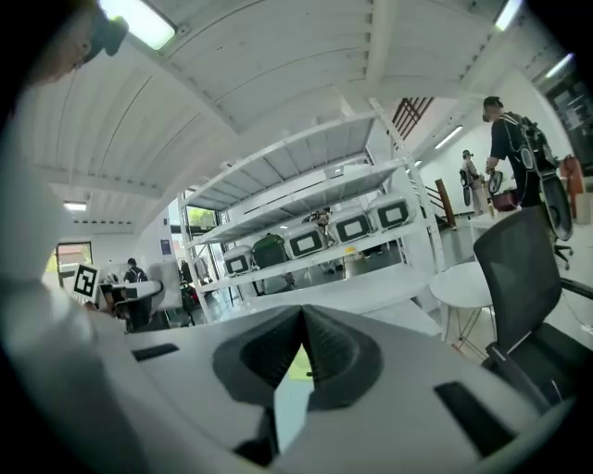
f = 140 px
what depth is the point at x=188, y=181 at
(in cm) 181.0 centimetres
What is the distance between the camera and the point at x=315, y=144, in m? 1.026 metres
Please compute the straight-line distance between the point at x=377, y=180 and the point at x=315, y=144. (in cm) 60.6 centimetres
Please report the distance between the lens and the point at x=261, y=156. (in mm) 954 millimetres
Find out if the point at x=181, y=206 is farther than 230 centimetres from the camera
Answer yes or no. No
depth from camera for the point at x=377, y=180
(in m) 1.074 metres
